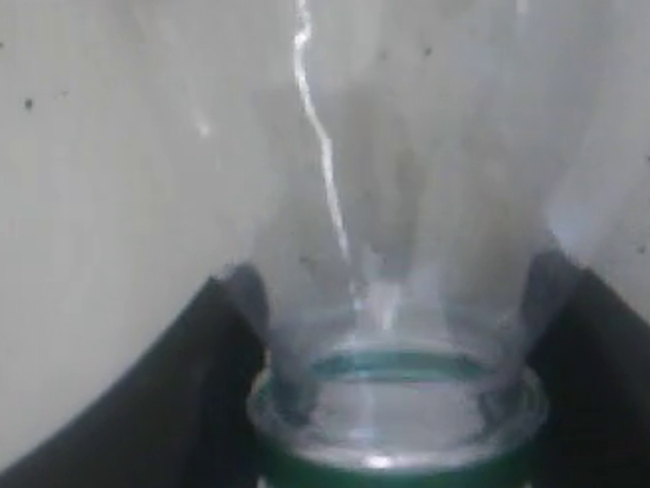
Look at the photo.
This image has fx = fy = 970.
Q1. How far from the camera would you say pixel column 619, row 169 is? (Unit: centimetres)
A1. around 11.7 centimetres

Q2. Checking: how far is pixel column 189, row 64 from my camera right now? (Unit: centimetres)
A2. around 12.8 centimetres

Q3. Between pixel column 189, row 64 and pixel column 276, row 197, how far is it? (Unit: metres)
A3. around 0.021 metres

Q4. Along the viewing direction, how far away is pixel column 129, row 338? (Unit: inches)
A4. around 6.1 inches

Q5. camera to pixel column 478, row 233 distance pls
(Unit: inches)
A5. around 4.8 inches

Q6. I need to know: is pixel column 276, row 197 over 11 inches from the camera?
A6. no

